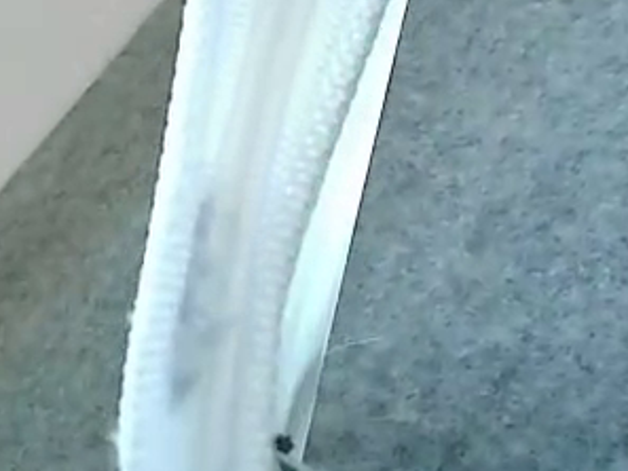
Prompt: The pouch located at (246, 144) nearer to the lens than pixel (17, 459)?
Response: Yes

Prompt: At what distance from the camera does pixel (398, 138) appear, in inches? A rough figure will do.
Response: 15 inches

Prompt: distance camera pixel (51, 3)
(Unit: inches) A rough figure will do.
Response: 20 inches

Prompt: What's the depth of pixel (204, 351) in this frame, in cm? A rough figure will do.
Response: 10 centimeters

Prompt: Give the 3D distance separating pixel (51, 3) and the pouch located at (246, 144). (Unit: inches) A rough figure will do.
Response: 18 inches

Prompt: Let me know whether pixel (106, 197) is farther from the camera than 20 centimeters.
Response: Yes

